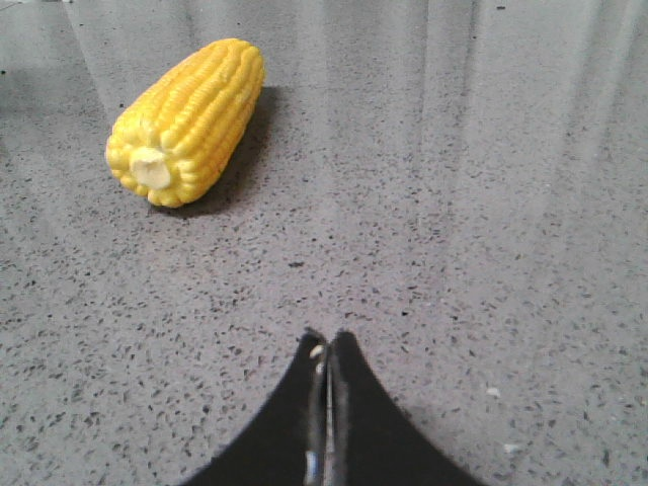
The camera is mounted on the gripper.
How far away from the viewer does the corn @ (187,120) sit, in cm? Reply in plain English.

The camera sees the corn @ (187,120) at a depth of 21.7cm.

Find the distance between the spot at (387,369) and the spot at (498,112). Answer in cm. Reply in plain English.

The vector from the spot at (387,369) to the spot at (498,112) has a length of 20.9cm.

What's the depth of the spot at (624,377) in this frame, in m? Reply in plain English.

The z-distance from the camera to the spot at (624,377) is 0.156m.

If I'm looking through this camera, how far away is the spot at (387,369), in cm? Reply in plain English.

The camera is separated from the spot at (387,369) by 16.1cm.

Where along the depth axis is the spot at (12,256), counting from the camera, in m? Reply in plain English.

The spot at (12,256) appears at a camera distance of 0.217m.

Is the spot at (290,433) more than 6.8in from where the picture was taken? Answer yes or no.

no

